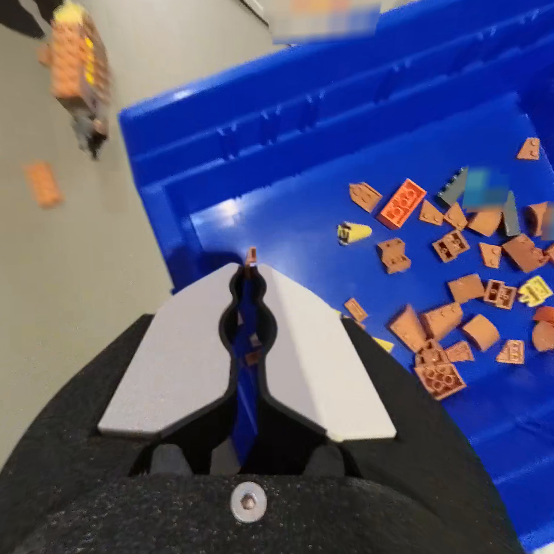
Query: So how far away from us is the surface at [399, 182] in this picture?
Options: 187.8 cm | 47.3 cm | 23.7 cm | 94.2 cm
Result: 23.7 cm
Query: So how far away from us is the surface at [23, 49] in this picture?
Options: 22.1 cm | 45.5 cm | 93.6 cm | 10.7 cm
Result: 22.1 cm
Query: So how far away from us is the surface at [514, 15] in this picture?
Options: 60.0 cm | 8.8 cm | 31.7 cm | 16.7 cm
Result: 16.7 cm
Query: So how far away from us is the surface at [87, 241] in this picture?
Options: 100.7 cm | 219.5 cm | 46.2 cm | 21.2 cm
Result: 21.2 cm
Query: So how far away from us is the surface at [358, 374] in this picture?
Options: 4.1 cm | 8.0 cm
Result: 8.0 cm
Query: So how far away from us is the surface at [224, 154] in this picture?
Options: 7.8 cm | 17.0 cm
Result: 17.0 cm
